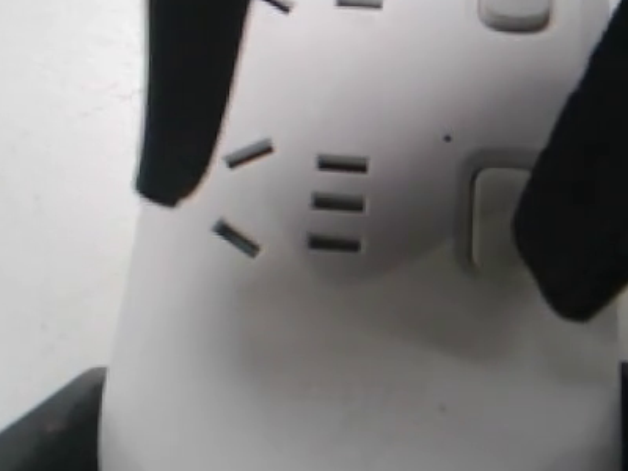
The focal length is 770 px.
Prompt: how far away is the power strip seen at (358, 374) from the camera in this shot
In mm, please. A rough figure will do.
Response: 100 mm.

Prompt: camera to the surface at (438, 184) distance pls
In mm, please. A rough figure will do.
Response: 109 mm.

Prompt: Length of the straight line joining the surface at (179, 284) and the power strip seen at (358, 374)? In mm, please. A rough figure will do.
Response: 27 mm.

